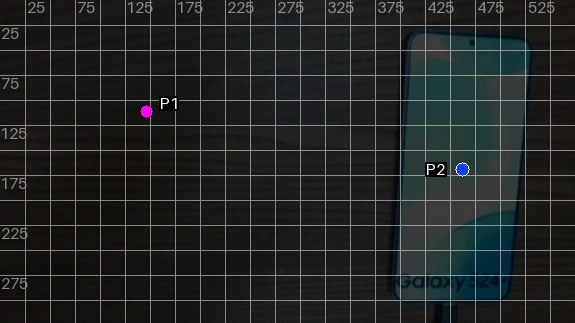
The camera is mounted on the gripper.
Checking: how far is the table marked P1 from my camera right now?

293 millimeters

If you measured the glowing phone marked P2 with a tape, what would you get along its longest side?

157 millimeters

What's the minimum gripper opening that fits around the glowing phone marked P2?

74 millimeters

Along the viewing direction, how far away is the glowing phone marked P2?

317 millimeters

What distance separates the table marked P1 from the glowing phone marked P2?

181 millimeters

